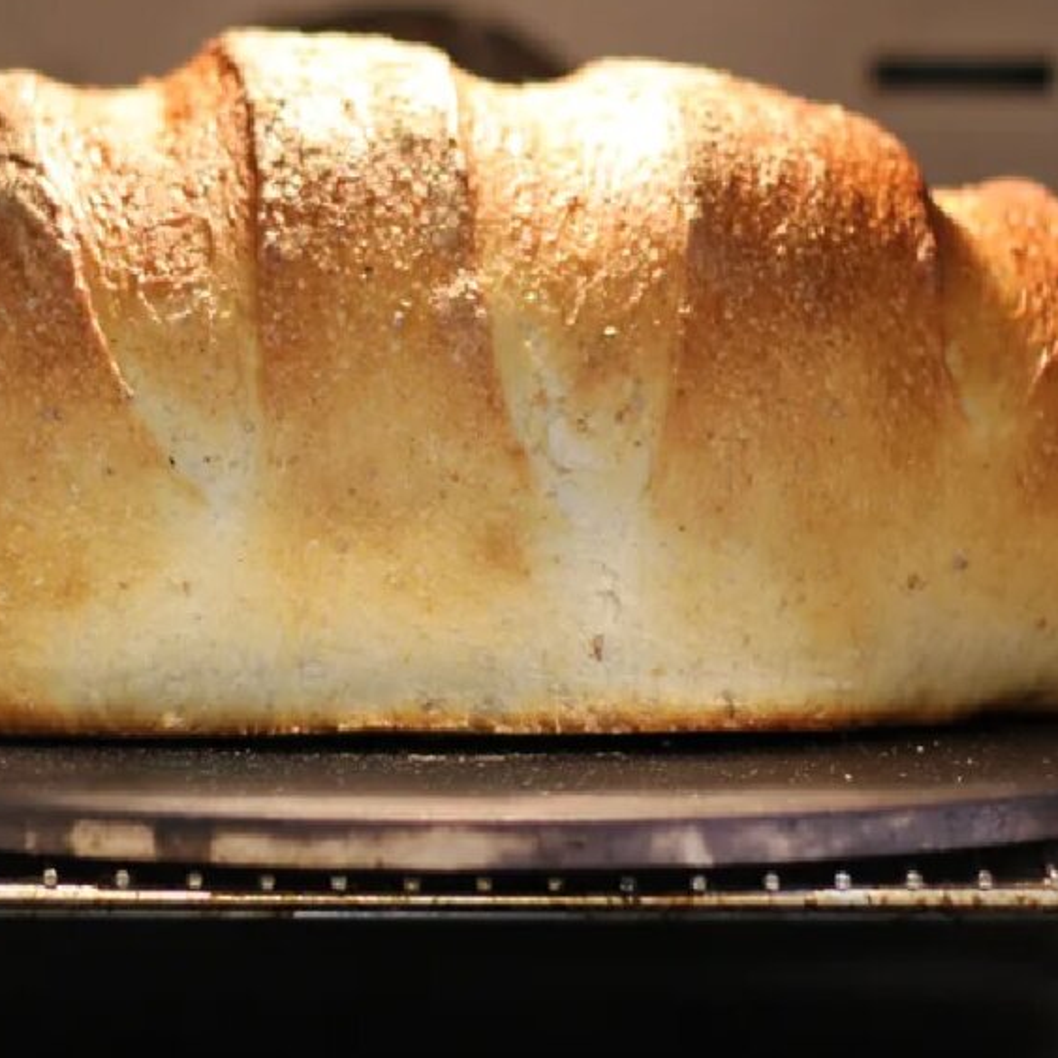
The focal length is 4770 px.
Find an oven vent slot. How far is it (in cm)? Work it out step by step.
Position in the image: (964, 74)
Edges: (867, 74), (1053, 76)
Size in the image = sqrt((1053 - 867)**2 + (76 - 74)**2) = 186 px
Physical size ~ 5.2 cm
Depth = focal length * physical size / size in the image = 4770 * 5.2 / 186 = 133.4 cm
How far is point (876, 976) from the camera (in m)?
1.224
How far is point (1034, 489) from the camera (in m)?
1.124
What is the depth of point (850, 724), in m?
1.124
